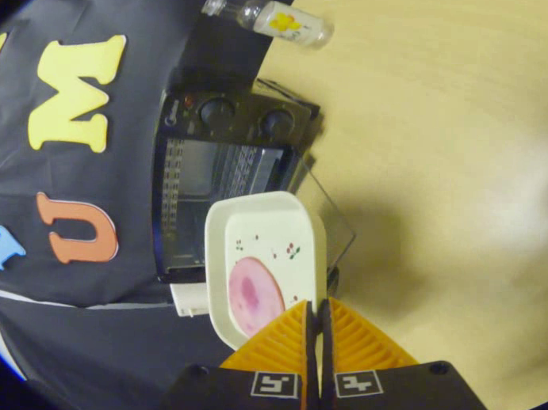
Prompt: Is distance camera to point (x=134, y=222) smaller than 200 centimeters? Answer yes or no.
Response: yes

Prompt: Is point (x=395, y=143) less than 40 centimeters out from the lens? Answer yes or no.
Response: yes

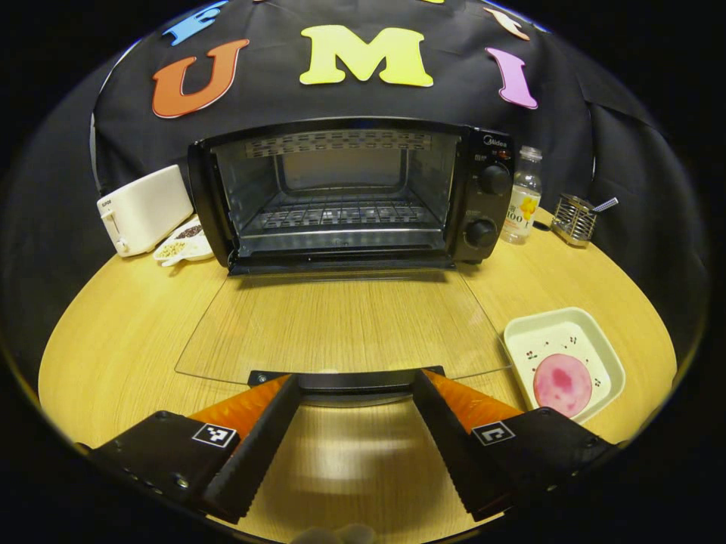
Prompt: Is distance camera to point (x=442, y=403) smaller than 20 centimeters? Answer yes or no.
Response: yes

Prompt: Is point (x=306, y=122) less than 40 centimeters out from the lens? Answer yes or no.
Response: yes

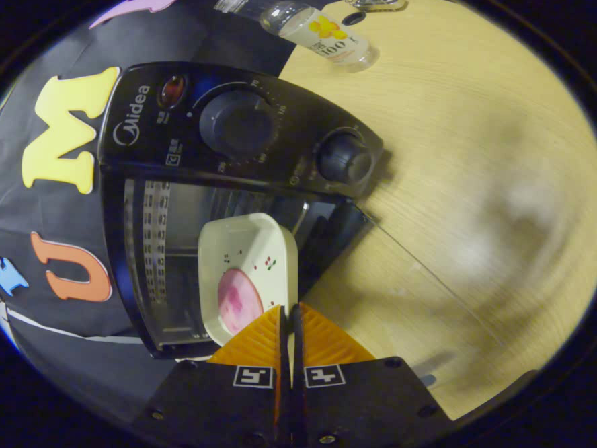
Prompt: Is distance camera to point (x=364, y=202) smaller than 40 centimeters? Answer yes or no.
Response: yes

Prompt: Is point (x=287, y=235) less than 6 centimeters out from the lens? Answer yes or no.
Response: no

